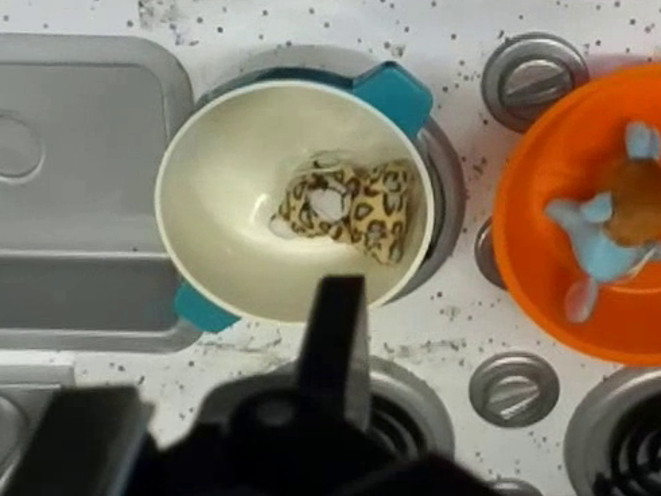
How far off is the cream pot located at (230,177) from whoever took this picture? Approximately 49.8 centimeters.
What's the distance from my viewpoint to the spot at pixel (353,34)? The spot at pixel (353,34) sits about 48.8 centimeters away.
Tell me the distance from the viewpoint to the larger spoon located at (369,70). I can't answer that: there isn't a larger spoon in the photo.
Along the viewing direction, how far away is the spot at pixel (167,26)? About 49.6 centimeters from the camera.
